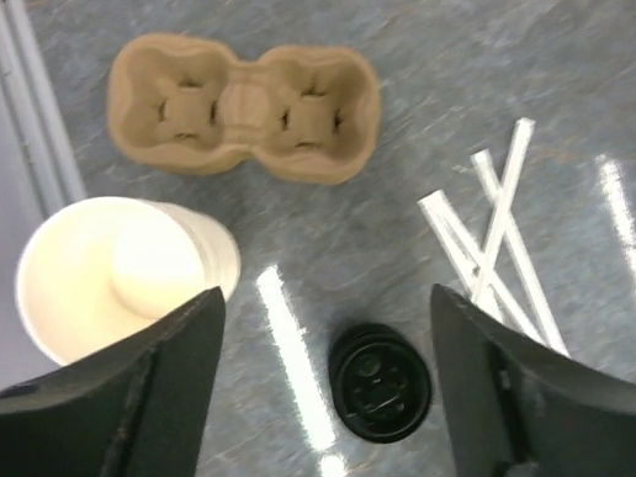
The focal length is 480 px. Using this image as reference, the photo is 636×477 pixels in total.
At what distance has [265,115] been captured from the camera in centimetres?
39.1

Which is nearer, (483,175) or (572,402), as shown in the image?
(572,402)

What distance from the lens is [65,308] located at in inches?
9.97

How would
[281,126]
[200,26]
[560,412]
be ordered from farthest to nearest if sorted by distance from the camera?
[200,26]
[281,126]
[560,412]

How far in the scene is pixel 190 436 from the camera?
0.379ft

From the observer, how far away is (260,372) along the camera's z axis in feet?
1.605

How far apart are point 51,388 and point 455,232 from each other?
455 millimetres

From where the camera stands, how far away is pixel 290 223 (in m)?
0.489

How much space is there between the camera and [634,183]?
0.498 metres

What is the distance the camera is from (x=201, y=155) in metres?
0.388

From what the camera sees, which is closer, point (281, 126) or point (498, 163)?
point (281, 126)

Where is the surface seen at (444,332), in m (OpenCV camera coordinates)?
(0.034, 0.025, 0.131)

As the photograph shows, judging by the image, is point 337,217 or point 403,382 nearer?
point 403,382

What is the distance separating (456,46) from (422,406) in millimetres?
357

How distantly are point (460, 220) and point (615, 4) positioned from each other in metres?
0.286

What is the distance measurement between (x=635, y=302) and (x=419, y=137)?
0.288m

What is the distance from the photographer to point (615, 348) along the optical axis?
0.498 m

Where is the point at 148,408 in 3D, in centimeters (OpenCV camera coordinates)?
(-3.1, 3.1, 8.9)

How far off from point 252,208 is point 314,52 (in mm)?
169

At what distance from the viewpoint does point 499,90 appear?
49.4cm

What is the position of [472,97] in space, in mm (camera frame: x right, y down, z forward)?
(160, -145, 494)

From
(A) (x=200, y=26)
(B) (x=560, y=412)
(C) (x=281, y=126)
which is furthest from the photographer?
(A) (x=200, y=26)

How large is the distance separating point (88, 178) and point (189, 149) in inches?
6.22
